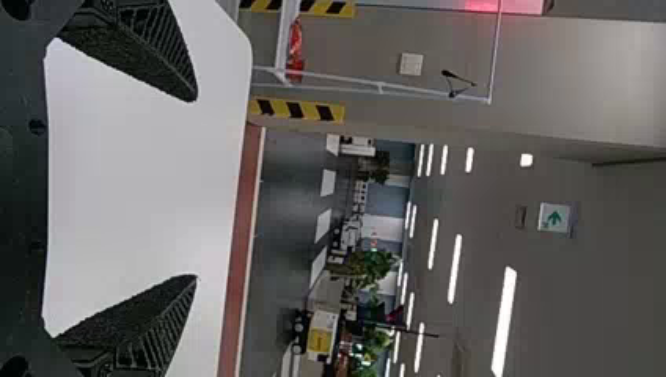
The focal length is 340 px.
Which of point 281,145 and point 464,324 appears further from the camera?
point 464,324

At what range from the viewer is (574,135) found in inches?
73.31

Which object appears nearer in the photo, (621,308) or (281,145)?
(621,308)

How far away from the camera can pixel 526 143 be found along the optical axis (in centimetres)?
215.3

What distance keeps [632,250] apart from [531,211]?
1443mm

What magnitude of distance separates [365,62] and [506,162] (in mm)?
3202

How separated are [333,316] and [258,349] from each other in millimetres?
1927

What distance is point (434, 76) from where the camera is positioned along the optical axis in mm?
1967

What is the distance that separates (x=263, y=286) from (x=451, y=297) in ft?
12.588

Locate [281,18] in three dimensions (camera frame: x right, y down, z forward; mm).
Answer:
(-262, -867, 1735)

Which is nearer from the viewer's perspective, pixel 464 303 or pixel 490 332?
pixel 490 332

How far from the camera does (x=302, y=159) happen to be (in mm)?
4922

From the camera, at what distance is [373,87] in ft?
6.550

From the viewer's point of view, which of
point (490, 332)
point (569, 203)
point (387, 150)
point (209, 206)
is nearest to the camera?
point (209, 206)

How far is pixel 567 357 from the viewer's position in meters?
2.621

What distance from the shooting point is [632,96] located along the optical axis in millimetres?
1821

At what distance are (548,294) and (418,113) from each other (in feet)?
7.355

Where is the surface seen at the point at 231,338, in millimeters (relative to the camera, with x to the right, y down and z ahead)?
(-917, 1370, 3061)

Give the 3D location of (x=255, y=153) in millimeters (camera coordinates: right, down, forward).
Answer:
(-698, -304, 3052)

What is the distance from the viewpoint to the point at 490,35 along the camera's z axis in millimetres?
1924

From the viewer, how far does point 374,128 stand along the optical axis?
2223 mm

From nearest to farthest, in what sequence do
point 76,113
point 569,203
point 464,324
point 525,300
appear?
1. point 76,113
2. point 569,203
3. point 525,300
4. point 464,324

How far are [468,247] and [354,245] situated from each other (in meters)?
4.585
